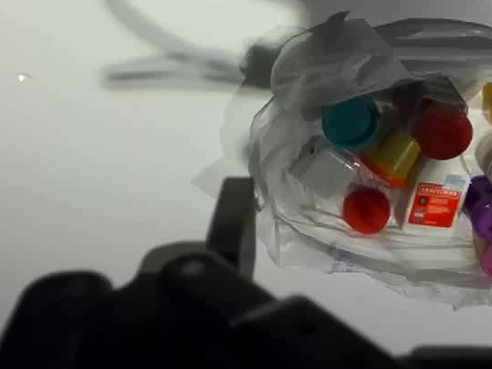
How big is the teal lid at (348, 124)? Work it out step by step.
Actual size ≈ 5.0 cm
Opposite edges: (323, 132), (378, 117)
Apparent size = √((378 - 323)² + (132 - 117)²) = 57 px
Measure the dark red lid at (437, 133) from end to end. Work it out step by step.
Actual size ≈ 4.6 cm
Opposite edges: (418, 143), (467, 120)
Apparent size = √((467 - 418)² + (143 - 120)²) = 54 px
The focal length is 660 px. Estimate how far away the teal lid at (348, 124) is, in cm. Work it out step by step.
Distance from the camera = focal length × actual size / apparent size = 660 × 5.0 / 57 = 57.9 cm
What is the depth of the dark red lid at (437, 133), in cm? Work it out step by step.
Distance from the camera = focal length × actual size / apparent size = 660 × 4.6 / 54 = 56.2 cm
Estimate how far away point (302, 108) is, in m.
0.565
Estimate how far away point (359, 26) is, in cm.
58.3
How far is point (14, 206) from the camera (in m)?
0.655
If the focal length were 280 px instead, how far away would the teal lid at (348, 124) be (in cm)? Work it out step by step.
Distance from the camera = focal length × actual size / apparent size = 280 × 5.0 / 57 = 24.6 cm
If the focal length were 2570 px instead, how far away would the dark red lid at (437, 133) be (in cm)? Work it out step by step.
Distance from the camera = focal length × actual size / apparent size = 2570 × 4.6 / 54 = 218.9 cm
